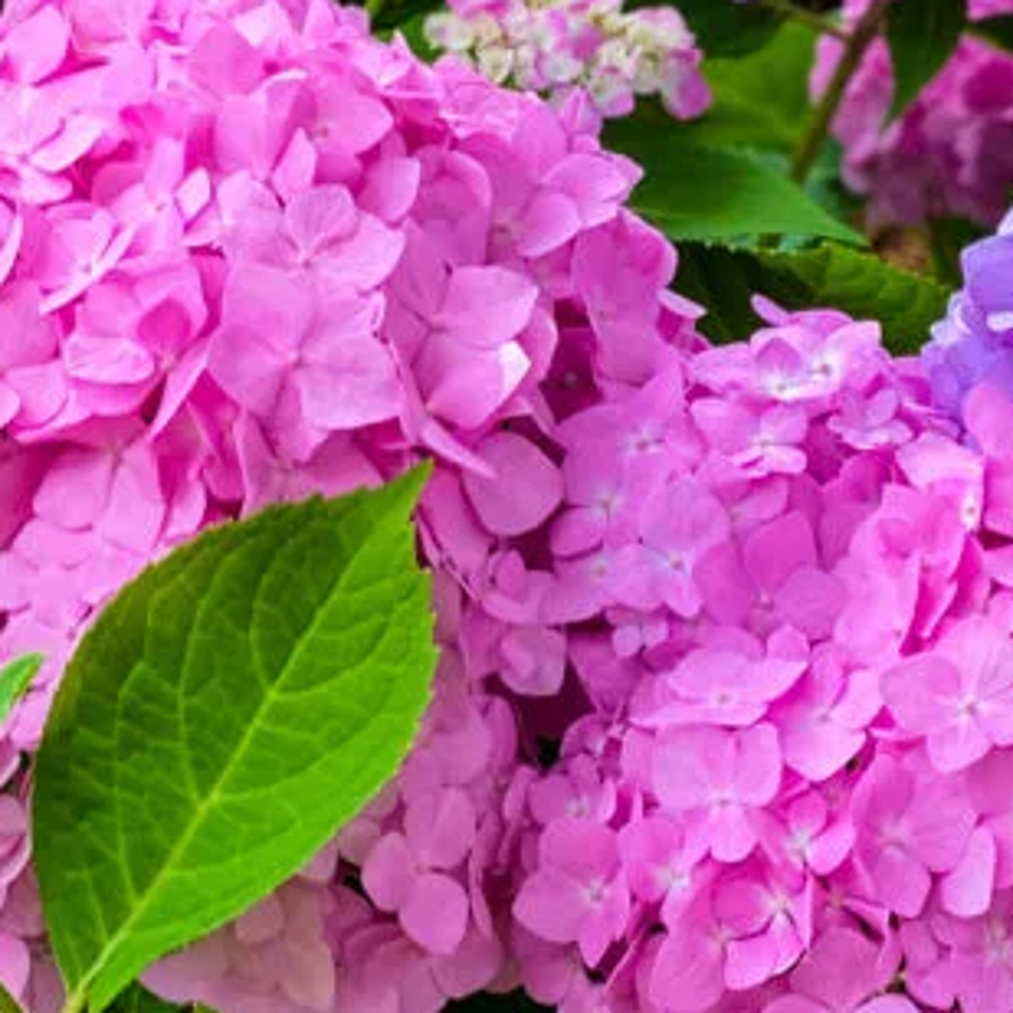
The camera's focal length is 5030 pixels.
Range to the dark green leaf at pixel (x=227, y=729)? 815 millimeters
